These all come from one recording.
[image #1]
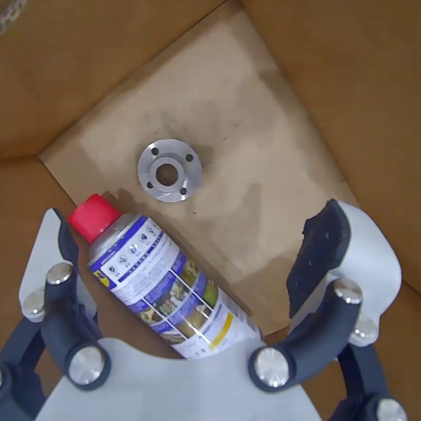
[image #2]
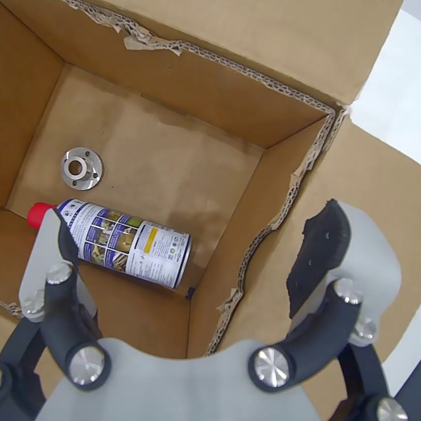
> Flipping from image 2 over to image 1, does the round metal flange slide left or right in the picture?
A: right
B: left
A
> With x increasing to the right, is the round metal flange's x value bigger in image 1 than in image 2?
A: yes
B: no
A
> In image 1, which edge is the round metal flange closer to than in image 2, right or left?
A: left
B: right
B
